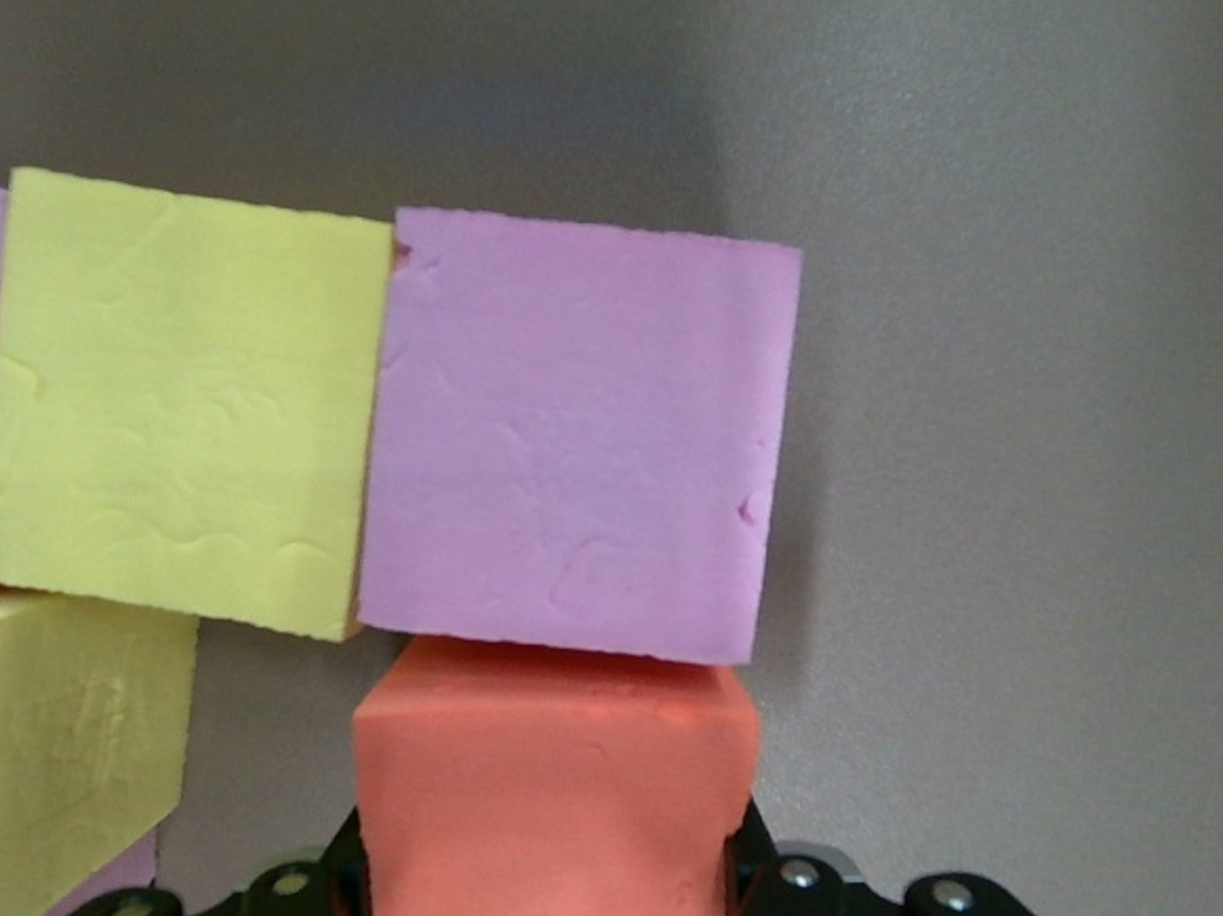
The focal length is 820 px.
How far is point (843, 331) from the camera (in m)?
0.18
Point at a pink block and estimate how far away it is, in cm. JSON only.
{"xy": [579, 439], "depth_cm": 12.0}
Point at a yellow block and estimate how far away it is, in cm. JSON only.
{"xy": [179, 409], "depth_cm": 12.1}
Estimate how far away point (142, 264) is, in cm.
12.0
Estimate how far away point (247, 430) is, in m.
0.12
